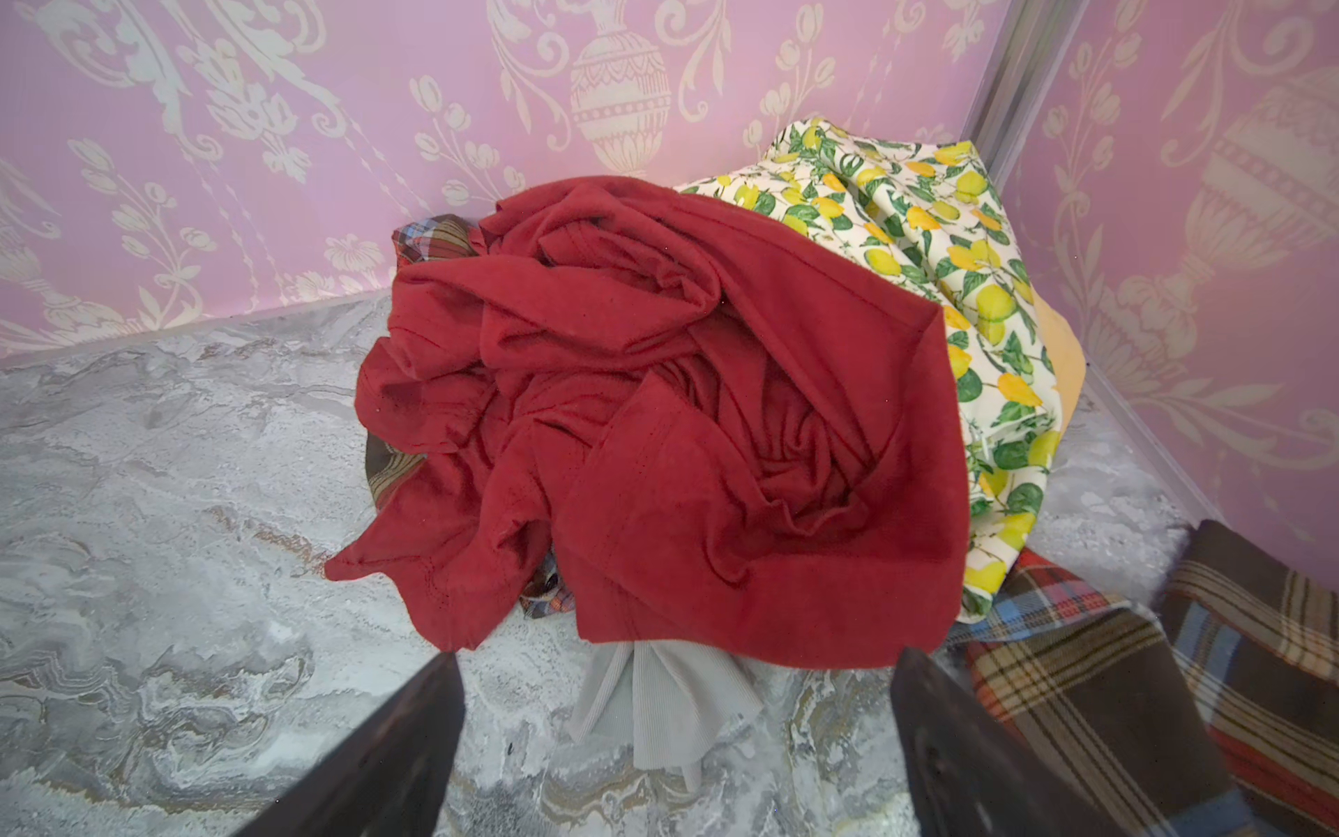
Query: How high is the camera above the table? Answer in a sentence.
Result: It's 27.4 centimeters up.
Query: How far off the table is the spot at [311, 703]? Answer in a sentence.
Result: It's 0.0 centimeters up.
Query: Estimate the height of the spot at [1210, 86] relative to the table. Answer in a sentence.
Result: It's 12.4 centimeters up.
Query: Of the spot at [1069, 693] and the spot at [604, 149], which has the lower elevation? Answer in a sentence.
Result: It's the spot at [1069, 693].
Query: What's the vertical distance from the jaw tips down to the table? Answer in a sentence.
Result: I'd estimate 16.9 centimeters.
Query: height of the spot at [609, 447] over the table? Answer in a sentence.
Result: It's 9.4 centimeters up.
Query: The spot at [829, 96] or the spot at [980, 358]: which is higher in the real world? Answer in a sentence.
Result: It's the spot at [829, 96].
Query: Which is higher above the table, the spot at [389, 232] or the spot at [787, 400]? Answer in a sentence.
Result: It's the spot at [787, 400].
